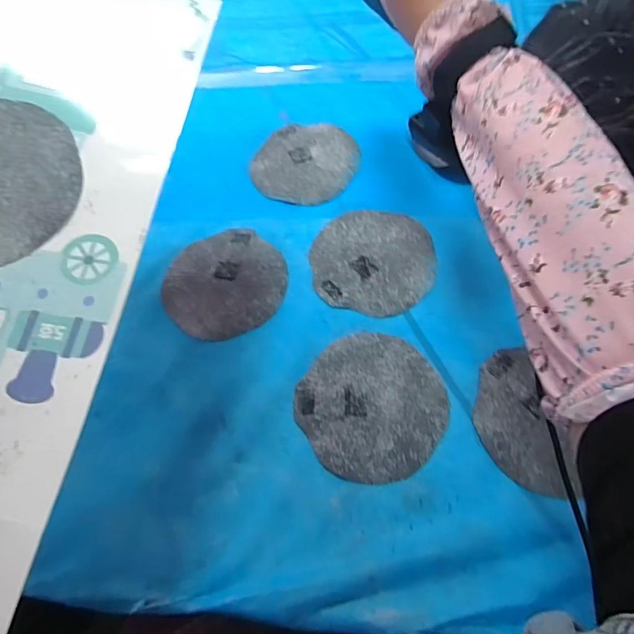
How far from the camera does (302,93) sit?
676 millimetres

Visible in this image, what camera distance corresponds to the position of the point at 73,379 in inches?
11.60

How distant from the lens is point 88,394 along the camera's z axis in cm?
29.2

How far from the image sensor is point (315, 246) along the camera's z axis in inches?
21.21

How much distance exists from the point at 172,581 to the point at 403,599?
20.2 centimetres

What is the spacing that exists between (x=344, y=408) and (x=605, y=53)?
0.479 metres

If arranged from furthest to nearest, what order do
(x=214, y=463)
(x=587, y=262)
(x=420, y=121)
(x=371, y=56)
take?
(x=371, y=56), (x=214, y=463), (x=420, y=121), (x=587, y=262)

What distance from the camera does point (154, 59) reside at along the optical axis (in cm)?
39.0

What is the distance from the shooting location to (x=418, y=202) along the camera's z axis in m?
0.553

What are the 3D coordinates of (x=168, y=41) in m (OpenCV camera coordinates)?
(-0.133, -0.248, 0.397)

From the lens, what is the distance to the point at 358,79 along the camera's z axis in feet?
2.226

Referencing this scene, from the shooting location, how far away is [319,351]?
1.557 ft

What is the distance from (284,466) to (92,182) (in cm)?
30.1

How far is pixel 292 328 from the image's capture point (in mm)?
494

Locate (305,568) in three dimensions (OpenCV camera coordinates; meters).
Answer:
(-0.010, 0.218, 0.384)

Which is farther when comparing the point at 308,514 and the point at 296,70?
the point at 296,70

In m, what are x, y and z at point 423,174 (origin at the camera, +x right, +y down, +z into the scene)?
(0.137, -0.183, 0.567)

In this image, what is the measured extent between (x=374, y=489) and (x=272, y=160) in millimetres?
441

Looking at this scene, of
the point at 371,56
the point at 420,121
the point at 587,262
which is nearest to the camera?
the point at 587,262

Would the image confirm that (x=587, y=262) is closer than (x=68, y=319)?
Yes

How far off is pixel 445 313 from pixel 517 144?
0.236 meters

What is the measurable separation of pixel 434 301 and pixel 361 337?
3.71 inches

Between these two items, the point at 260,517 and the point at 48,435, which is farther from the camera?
the point at 260,517
